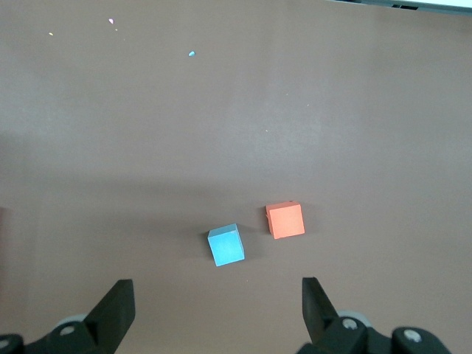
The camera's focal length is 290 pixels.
How far past the fingertips, in the pointing direction, is the orange block at (284, 215)?
=> 38.8 centimetres ahead.
How far ahead of the fingertips is the blue block at (223, 239), measured along the gripper's pointing direction?
=> It's 38.8 centimetres.
Is the orange block at (284, 215) to your left, gripper-wise?
=> no
